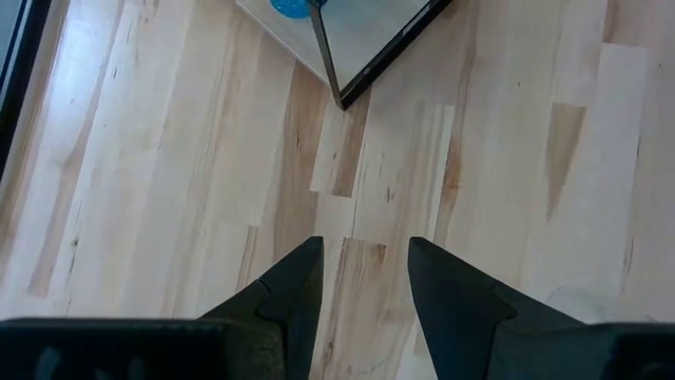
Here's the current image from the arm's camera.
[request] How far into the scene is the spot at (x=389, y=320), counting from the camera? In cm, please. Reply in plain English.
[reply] Its depth is about 33.5 centimetres.
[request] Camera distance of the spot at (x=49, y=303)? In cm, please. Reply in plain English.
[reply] The depth is 37.3 centimetres.
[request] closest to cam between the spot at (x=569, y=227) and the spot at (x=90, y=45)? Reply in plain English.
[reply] The nearer one is the spot at (x=569, y=227).
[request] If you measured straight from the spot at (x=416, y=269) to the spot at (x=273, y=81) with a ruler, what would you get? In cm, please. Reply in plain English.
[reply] I get 32.4 centimetres.
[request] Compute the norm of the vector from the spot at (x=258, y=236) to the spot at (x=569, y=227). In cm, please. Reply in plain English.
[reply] About 30.8 centimetres.
